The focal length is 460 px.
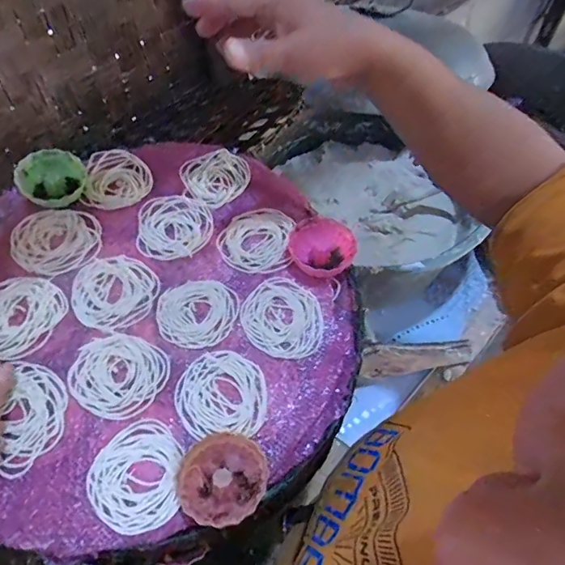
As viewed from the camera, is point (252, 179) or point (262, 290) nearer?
point (262, 290)

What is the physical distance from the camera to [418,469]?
300 millimetres

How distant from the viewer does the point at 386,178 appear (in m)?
0.802

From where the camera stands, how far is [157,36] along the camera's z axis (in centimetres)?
75.9

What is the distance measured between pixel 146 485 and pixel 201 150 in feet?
1.097

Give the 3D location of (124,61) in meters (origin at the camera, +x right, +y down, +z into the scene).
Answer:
(-0.263, -0.366, 0.756)

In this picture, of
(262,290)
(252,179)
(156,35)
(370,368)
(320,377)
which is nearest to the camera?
(320,377)

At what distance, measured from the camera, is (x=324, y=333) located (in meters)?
0.394

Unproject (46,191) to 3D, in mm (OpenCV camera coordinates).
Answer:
(-234, -90, 452)

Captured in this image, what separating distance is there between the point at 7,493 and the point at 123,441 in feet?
0.264

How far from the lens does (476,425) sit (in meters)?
0.288

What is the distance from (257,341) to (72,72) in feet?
1.909

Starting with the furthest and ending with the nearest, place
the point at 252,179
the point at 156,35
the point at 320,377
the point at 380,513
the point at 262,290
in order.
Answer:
the point at 156,35 → the point at 252,179 → the point at 262,290 → the point at 320,377 → the point at 380,513

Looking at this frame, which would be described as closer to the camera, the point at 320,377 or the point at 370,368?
the point at 320,377

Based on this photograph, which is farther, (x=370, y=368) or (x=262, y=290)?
(x=370, y=368)

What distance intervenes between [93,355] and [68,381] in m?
0.027

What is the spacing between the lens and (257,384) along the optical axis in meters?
0.367

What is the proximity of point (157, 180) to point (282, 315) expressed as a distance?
202mm

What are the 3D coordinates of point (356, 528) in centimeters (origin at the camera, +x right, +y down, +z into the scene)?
(5.1, 17.0, 31.4)

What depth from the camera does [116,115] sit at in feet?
2.697

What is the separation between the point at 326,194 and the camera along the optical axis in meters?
0.814

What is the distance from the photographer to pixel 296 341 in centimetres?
38.9

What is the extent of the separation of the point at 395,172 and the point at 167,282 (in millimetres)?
519
